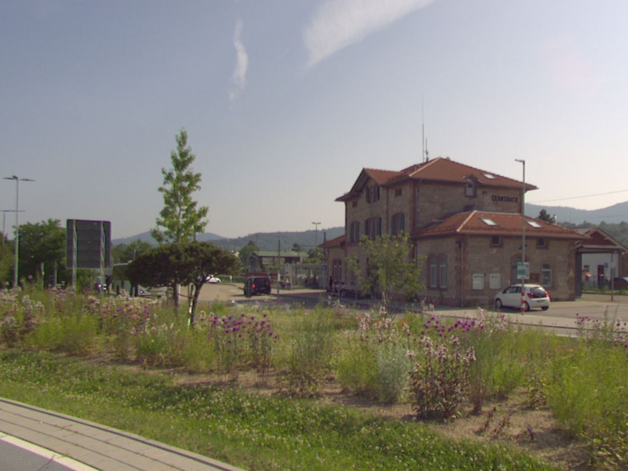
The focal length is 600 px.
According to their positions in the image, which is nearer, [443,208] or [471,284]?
[471,284]

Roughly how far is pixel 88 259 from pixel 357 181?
852 inches

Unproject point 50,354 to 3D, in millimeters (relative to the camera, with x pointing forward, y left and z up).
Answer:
(10617, 4419, -1969)

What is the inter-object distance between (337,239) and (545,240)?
82.3ft

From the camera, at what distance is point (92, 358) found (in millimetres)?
9955

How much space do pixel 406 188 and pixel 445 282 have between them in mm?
8380

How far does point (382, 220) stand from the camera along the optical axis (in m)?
46.6

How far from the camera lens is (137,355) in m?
10.4

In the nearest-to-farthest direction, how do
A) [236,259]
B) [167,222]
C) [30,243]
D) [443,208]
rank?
[236,259] → [167,222] → [443,208] → [30,243]

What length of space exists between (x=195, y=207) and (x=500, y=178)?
29.4 meters

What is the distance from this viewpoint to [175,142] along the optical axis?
76.1 feet

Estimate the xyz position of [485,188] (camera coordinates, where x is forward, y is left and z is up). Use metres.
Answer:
(43.95, -12.87, 3.42)

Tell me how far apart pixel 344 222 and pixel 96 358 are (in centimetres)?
4563

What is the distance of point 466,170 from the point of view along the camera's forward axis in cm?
4614

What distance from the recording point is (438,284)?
38.8 meters

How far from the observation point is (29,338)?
12.2 meters

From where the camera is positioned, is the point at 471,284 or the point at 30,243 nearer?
the point at 471,284

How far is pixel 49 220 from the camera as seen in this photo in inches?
2409

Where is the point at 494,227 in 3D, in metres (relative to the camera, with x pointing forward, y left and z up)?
(37.04, -11.46, 0.49)

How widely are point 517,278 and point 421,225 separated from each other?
40.7 feet

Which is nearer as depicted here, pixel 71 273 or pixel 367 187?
pixel 367 187

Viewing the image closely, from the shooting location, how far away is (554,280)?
126ft

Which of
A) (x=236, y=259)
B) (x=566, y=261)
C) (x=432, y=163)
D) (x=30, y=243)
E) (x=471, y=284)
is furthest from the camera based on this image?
(x=30, y=243)
